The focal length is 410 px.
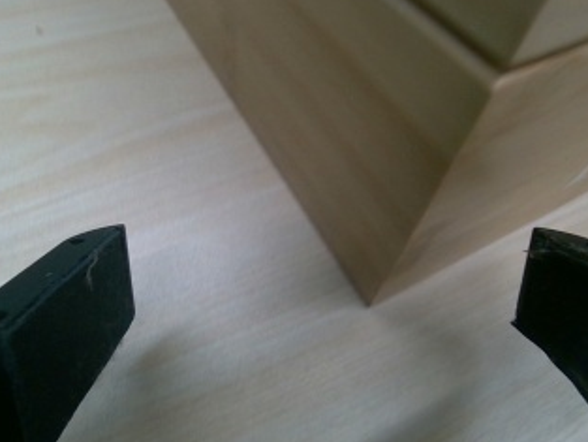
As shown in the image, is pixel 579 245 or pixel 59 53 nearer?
pixel 579 245

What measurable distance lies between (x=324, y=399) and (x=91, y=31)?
174 mm

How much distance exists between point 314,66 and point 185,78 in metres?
0.090

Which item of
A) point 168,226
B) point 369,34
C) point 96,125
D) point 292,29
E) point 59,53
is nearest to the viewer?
point 369,34

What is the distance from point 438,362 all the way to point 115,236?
83 mm

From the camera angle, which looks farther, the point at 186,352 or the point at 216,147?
the point at 216,147

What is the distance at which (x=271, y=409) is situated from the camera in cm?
9.7

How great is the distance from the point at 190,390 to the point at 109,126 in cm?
9.6

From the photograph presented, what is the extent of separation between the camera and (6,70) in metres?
0.157

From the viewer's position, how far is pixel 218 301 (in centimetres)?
11.0

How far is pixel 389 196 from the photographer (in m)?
0.079

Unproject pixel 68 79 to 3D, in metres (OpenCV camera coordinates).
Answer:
(-0.087, -0.055, 0.155)

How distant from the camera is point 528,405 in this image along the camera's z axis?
0.329 ft

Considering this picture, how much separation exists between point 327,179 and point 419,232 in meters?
0.030

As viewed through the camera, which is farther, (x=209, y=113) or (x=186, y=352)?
(x=209, y=113)

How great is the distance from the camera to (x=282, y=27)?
0.303 ft

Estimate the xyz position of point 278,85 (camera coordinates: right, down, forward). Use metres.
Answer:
(-0.004, -0.036, 0.107)

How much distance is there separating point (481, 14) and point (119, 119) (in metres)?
0.130

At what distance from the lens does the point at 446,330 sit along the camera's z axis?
0.360 feet

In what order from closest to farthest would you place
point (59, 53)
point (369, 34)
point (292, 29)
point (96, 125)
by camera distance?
point (369, 34) → point (292, 29) → point (96, 125) → point (59, 53)

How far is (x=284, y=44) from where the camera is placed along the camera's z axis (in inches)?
3.73

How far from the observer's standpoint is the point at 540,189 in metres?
0.100

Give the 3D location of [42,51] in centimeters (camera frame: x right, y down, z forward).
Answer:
(-10.3, -6.9, 16.4)
